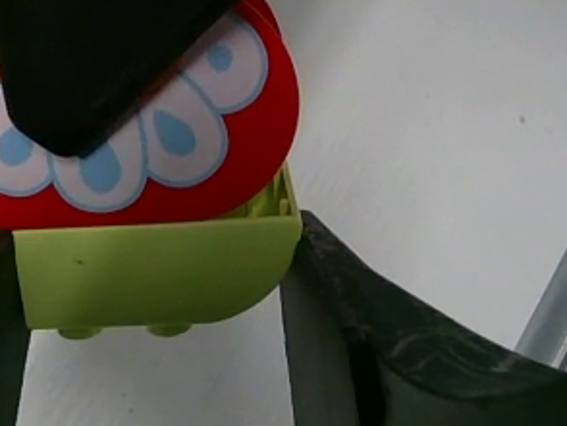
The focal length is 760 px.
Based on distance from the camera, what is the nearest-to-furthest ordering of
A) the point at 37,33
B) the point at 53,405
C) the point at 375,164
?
the point at 37,33 → the point at 53,405 → the point at 375,164

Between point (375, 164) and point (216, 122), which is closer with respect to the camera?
point (216, 122)

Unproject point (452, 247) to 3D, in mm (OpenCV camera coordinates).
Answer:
(60, 12, 288)

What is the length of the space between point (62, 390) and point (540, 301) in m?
0.178

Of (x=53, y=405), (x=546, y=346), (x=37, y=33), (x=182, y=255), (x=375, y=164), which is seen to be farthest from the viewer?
(x=546, y=346)

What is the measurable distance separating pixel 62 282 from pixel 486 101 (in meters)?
0.207

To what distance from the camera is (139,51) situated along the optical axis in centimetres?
10.1

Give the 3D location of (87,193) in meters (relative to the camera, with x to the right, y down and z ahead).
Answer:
(-0.031, -0.003, 0.119)

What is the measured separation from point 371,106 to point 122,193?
0.555 ft

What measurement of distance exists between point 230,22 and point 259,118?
1.6 cm

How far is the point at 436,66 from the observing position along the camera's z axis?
28.3cm

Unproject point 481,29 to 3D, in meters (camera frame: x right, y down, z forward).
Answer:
(0.073, -0.069, 0.288)

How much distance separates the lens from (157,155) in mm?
118

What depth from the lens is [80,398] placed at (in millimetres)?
246

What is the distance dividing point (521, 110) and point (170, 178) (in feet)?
0.682

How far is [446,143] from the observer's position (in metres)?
0.285

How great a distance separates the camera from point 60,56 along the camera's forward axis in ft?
0.332

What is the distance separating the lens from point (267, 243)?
12.5 centimetres

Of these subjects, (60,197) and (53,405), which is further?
(53,405)

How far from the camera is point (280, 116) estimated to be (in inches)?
4.69

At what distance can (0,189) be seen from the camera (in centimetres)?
11.7

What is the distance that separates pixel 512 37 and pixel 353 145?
0.077 metres

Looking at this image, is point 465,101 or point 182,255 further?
point 465,101
